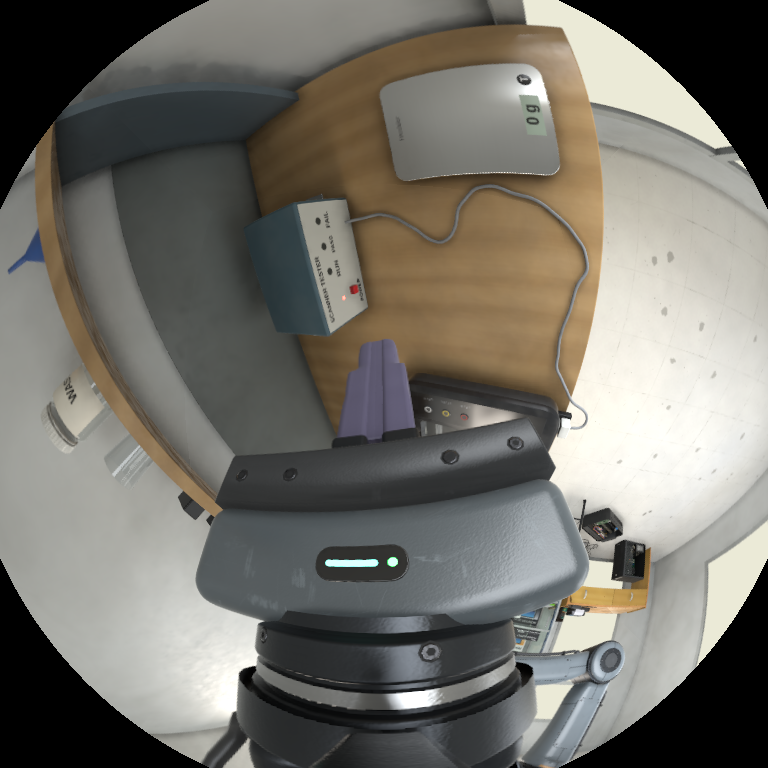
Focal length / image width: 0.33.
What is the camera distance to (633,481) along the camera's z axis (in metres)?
1.096

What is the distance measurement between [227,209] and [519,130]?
524mm

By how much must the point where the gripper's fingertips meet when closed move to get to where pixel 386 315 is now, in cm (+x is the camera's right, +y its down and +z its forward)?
(0.6, -11.1, 29.8)

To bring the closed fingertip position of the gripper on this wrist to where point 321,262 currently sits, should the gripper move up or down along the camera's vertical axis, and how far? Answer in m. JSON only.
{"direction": "up", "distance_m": 0.161}

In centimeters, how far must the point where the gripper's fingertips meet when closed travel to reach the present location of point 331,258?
27.2

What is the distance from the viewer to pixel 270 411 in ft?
1.935

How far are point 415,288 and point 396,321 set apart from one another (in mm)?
77

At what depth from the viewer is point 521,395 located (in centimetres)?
38.5

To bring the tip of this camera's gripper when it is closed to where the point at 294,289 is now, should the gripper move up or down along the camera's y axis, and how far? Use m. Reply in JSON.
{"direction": "up", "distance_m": 0.130}

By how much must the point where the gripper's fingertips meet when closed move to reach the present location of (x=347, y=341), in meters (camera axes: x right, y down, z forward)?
(-0.077, -0.078, 0.388)

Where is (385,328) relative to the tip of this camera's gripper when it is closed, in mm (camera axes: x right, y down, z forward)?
(4, -90, 318)

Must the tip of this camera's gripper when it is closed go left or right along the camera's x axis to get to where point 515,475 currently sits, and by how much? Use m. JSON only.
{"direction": "right", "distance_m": 0.032}

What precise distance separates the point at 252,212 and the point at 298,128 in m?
0.214

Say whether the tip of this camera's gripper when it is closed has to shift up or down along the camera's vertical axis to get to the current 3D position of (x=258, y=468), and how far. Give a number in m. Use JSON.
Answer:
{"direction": "down", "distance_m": 0.040}

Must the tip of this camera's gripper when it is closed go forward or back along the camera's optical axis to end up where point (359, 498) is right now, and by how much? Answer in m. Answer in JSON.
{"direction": "back", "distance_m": 0.098}

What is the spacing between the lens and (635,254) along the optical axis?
0.568 m

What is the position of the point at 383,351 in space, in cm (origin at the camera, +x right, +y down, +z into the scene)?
(0.0, -1.7, 13.1)

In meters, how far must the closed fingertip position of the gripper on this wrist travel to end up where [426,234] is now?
0.275

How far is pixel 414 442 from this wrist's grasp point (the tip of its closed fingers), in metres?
0.092

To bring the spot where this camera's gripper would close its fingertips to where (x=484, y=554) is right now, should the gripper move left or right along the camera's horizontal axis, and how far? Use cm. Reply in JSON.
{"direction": "right", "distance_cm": 2.1}
